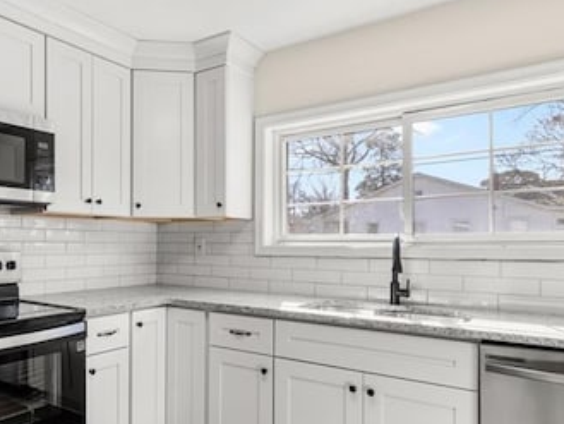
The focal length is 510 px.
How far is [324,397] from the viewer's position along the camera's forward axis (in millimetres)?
2348

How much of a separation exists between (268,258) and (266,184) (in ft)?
1.56

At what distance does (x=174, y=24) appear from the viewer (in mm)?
2853

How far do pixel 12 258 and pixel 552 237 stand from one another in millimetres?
2662

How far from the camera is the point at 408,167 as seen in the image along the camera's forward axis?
118 inches

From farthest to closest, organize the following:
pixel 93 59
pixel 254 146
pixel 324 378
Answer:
1. pixel 254 146
2. pixel 93 59
3. pixel 324 378

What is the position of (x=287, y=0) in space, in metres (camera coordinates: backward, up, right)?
(-2.66, 1.05, 0.00)

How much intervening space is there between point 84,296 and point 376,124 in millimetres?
1947

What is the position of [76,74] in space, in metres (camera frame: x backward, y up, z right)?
(-2.66, 0.75, -1.13)

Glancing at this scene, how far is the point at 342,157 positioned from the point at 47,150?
5.67ft

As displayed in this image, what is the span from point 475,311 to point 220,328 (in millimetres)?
1244

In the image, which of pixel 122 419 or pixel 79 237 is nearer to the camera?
pixel 122 419

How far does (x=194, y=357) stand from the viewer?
2.70m

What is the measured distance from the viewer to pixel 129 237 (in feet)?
11.1

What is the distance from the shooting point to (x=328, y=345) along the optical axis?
2347 mm

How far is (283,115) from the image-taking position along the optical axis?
3.25m

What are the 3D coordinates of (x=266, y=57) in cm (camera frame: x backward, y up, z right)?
(-335, 98, -12)

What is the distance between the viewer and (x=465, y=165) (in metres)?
2.87

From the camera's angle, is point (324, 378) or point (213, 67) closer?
point (324, 378)

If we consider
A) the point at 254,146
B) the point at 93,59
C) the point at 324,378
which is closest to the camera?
the point at 324,378

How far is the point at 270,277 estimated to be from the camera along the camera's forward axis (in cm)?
321

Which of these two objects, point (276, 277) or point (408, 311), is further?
point (276, 277)

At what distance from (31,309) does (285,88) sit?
201 centimetres
